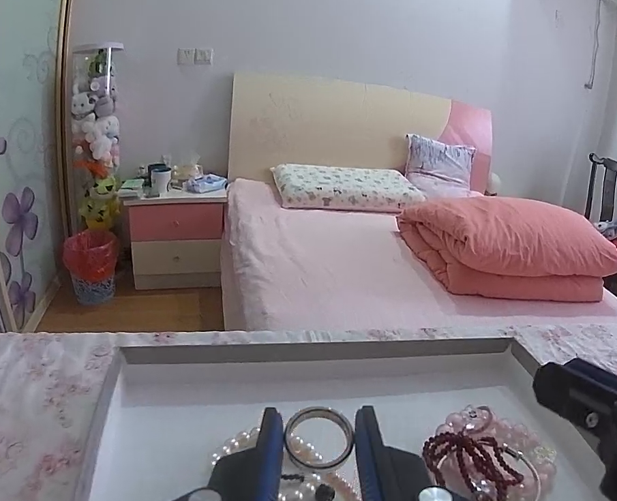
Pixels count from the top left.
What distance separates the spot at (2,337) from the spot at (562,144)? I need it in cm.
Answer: roughly 313 centimeters
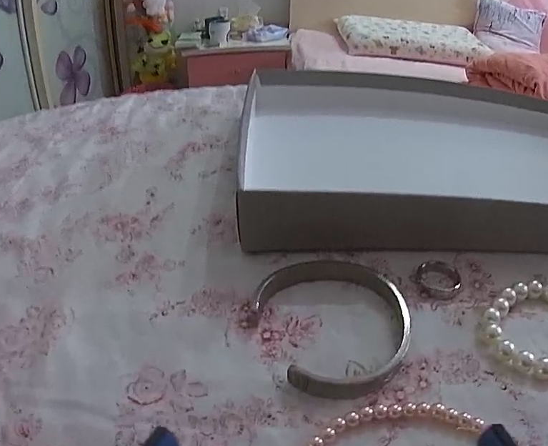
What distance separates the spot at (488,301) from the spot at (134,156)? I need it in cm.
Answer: roughly 25 centimeters
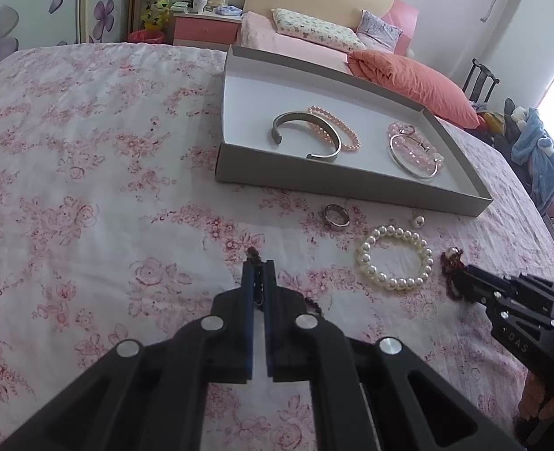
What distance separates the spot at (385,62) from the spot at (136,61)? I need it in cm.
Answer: roughly 122 centimeters
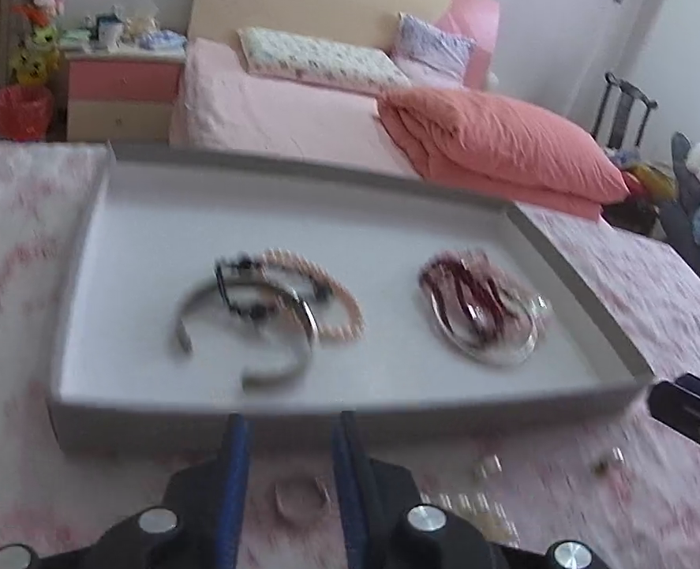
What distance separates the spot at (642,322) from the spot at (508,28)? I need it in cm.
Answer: roughly 247 centimeters
